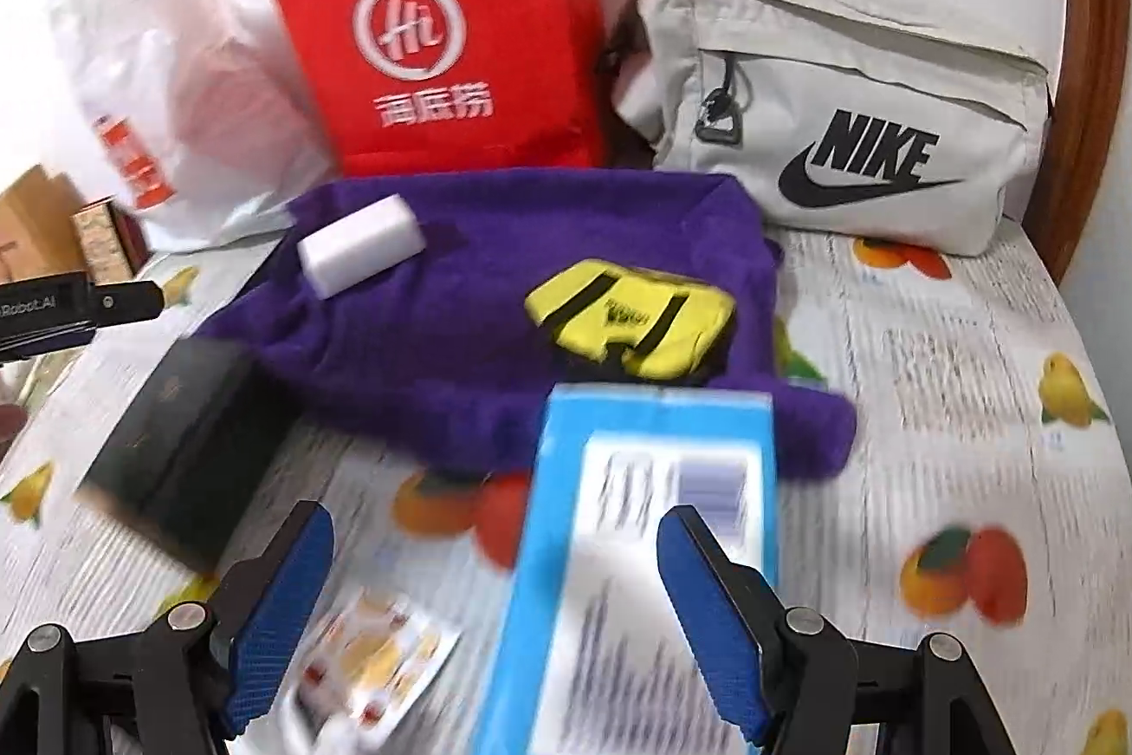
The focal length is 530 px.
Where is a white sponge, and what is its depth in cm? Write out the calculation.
Location: (360, 245)
Opposite edges: (304, 274), (416, 217)
Apparent span = √((416 − 304)² + (274 − 217)²) = 126 px
True span ≈ 8.7 cm
Depth = focal length × true span ÷ apparent span = 530 × 8.7 ÷ 126 = 36.6 cm
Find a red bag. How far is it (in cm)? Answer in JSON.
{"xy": [441, 16], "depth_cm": 30.8}
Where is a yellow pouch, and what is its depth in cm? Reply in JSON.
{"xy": [631, 319], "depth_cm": 27.2}
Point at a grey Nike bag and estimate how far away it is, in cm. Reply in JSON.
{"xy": [848, 128], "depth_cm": 26.0}
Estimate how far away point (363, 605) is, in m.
0.226
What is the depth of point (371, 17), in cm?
32.0
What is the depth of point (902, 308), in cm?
26.9
